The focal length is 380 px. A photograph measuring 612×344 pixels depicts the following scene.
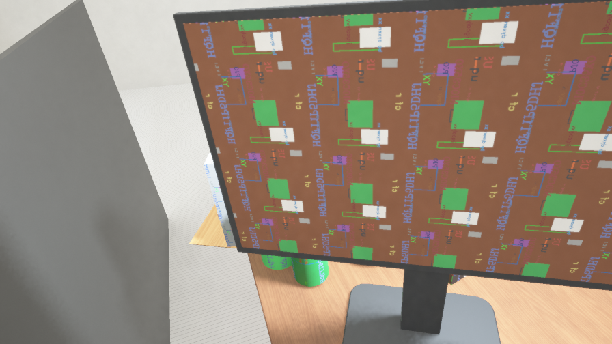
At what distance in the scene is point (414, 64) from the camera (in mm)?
333

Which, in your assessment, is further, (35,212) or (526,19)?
(35,212)

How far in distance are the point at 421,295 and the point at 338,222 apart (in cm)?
16.7

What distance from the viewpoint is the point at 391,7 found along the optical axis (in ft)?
1.022

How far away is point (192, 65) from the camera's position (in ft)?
1.256

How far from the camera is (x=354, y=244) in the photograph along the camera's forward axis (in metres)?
0.471

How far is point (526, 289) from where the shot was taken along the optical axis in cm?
61.1

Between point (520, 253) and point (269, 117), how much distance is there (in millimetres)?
316

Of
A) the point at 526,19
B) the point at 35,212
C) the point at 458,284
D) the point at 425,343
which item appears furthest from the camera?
the point at 35,212

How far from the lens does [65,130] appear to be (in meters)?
0.931

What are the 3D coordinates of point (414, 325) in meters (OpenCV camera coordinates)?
(0.158, 0.225, 0.551)

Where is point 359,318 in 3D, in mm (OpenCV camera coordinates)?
(83, 227, 584)

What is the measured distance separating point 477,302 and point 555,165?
314 mm

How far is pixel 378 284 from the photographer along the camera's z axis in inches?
24.92

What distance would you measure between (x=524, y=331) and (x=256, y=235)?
41.5 cm

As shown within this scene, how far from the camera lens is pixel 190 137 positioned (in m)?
2.791

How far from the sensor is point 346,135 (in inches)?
15.26

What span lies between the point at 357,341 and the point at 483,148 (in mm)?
345

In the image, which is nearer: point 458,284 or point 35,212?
point 458,284

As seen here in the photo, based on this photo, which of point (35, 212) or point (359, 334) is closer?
point (359, 334)

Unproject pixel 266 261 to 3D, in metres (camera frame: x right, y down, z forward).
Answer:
(-0.071, 0.163, 0.684)

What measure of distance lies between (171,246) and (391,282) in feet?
4.730

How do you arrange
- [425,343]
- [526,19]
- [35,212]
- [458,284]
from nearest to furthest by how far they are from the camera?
[526,19] < [425,343] < [458,284] < [35,212]
